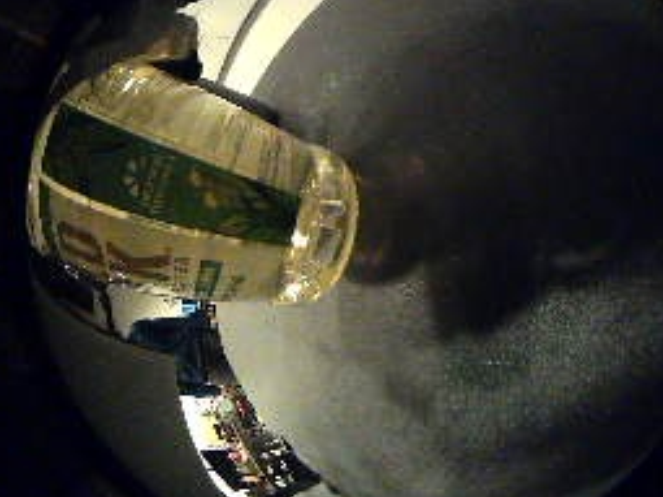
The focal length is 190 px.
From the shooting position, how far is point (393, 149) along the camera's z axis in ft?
0.30

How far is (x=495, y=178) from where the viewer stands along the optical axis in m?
0.05

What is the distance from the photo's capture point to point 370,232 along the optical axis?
0.336ft

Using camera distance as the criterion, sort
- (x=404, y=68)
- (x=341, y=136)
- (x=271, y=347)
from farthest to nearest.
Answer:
(x=271, y=347) > (x=341, y=136) > (x=404, y=68)

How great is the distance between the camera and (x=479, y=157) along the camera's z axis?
57mm

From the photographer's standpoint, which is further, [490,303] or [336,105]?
[336,105]

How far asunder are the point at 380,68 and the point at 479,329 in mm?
164

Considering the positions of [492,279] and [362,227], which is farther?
[362,227]

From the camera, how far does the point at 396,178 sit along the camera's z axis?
3.53 inches

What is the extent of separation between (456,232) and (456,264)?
0.01 meters

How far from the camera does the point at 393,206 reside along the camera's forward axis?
0.09 metres

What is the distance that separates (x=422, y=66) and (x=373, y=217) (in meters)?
0.09

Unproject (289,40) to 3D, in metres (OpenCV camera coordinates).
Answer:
(-0.155, -0.544, 0.362)

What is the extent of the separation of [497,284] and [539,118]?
0.07m

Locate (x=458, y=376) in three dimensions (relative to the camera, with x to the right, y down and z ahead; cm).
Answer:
(4.7, 5.4, 6.3)

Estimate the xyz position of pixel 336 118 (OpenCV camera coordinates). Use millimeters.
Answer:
(0, -100, 135)

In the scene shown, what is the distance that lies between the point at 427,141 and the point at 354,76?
4.08 inches

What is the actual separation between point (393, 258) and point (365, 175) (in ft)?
0.17

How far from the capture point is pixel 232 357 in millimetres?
388

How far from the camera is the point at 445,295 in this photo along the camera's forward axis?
0.07 metres

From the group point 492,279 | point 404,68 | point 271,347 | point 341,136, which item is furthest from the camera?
point 271,347

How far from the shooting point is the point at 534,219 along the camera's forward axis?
0.04 m

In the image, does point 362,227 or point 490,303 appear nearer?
point 490,303
